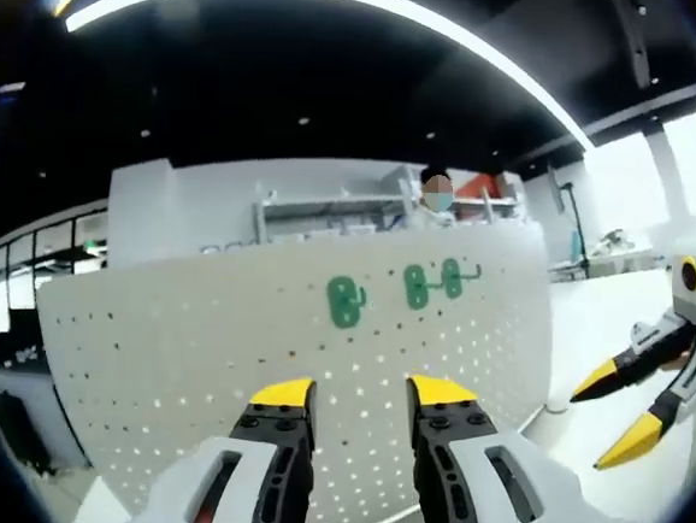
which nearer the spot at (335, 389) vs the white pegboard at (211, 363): the white pegboard at (211, 363)
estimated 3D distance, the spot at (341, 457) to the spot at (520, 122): 417.5cm
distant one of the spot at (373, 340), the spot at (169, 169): the spot at (169, 169)
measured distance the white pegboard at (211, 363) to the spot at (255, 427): 13.7cm
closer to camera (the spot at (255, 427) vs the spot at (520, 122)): the spot at (255, 427)
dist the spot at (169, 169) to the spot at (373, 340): 297.5cm
